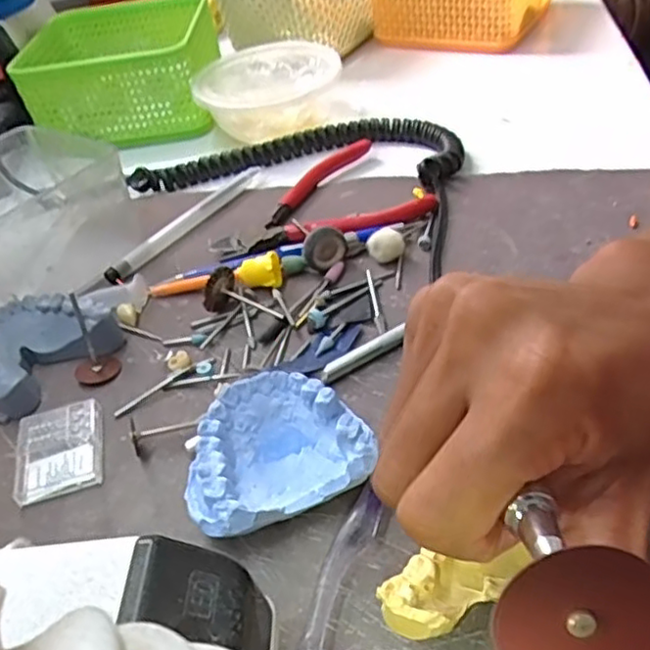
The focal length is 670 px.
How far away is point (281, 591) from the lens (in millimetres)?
229

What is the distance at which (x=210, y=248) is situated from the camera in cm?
38.9

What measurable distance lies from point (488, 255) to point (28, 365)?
239 mm

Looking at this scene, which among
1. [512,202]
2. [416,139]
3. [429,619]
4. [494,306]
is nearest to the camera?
[494,306]

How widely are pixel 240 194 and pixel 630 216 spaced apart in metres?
0.237

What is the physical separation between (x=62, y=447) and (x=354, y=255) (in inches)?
6.89

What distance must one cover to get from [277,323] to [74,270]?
0.488 ft

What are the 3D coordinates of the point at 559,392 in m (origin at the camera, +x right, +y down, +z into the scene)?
(0.052, 0.015, 0.145)

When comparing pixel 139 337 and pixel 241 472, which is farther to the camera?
pixel 139 337

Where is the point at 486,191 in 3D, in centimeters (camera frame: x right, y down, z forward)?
(9.7, -8.0, 39.8)

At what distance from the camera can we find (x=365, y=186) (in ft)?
1.393

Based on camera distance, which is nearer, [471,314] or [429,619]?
[471,314]

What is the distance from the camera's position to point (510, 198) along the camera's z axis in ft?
1.264

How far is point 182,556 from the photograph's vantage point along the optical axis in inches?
6.90

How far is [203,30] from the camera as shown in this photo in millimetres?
552

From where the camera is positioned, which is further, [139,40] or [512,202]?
[139,40]

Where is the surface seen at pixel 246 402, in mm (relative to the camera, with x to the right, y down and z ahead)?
(-31, 31, 266)

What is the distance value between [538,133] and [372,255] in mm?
346

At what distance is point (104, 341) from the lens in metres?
0.330

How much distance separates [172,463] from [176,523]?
0.104 ft

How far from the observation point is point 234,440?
25.9 centimetres

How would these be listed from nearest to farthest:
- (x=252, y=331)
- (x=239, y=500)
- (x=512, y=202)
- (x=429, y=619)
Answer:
1. (x=429, y=619)
2. (x=239, y=500)
3. (x=252, y=331)
4. (x=512, y=202)

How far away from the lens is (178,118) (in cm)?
50.5
